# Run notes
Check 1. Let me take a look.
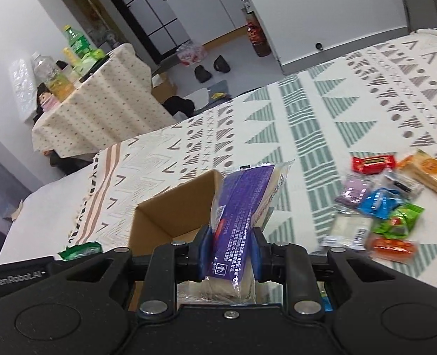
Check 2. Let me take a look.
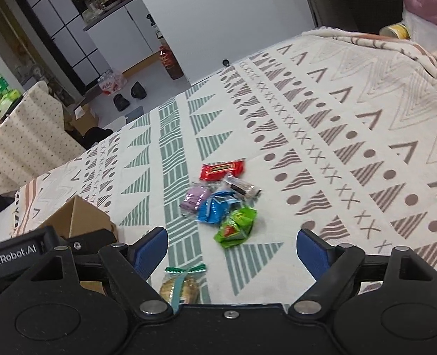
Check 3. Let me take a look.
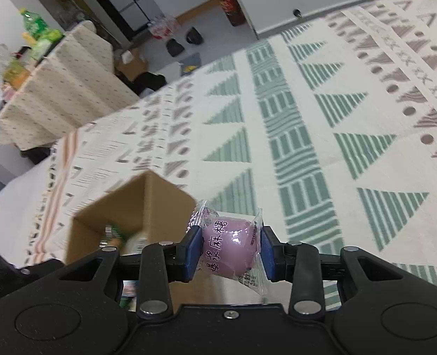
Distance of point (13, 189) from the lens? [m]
0.853 m
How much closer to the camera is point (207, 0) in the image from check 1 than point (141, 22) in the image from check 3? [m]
0.552 m
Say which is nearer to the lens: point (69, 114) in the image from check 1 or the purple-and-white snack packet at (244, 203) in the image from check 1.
the purple-and-white snack packet at (244, 203) in the image from check 1
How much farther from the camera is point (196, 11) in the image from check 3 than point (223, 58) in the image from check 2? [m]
0.677 m
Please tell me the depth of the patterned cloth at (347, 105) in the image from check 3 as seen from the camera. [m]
0.302 m
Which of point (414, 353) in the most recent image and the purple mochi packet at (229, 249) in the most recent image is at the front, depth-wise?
point (414, 353) in the most recent image
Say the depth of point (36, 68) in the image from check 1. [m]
0.711 m
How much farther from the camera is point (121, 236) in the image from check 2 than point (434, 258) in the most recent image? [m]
0.253 m
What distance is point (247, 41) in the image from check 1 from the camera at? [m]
2.151 m
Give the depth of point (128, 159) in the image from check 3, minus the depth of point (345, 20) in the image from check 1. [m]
-0.681 m
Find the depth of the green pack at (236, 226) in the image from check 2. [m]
0.302 m
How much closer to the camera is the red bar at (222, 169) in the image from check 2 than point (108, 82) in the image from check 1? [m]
0.444 m
